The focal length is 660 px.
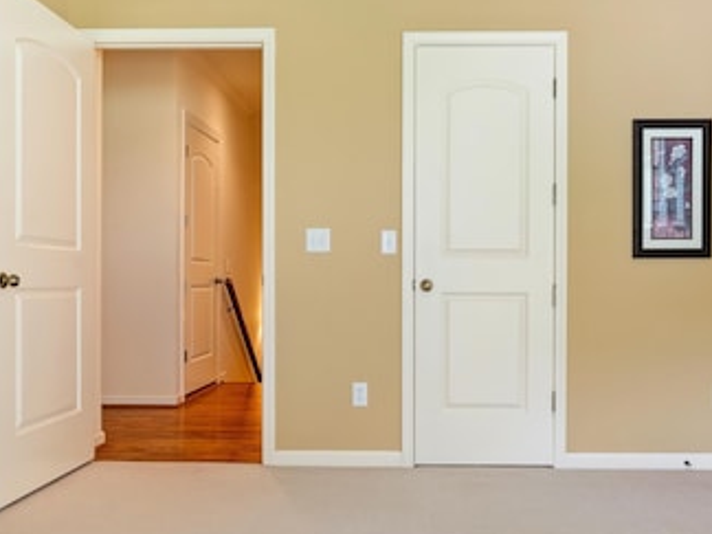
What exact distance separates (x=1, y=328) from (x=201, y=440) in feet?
4.96

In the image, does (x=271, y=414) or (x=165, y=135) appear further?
(x=165, y=135)

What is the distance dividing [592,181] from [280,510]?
2110 mm

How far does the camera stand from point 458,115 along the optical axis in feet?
10.8

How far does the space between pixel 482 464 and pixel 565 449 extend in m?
0.42

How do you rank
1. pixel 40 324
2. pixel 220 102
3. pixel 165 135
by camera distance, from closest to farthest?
pixel 40 324 < pixel 165 135 < pixel 220 102

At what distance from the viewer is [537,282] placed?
10.6 feet

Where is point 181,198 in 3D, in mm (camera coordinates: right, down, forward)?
(-1295, -509, 5095)

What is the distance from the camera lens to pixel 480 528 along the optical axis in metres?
2.43

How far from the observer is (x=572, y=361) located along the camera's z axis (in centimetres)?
322

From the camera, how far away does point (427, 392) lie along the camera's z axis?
3.28 meters

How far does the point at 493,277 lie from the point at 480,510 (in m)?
1.14

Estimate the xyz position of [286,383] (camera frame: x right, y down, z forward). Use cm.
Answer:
(-33, 58, 331)

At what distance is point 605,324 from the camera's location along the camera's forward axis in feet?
10.5

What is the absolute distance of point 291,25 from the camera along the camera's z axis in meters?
3.35

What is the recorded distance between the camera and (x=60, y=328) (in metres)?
3.10

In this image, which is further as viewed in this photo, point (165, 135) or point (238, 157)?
point (238, 157)

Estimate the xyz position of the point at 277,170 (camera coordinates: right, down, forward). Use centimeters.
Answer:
(-38, -48, 334)

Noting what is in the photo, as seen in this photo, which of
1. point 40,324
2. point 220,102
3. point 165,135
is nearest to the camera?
point 40,324

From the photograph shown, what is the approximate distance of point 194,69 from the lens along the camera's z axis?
5.41 m

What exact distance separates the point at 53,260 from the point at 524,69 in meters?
2.38

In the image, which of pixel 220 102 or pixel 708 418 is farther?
pixel 220 102

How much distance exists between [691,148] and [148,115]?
3783 mm
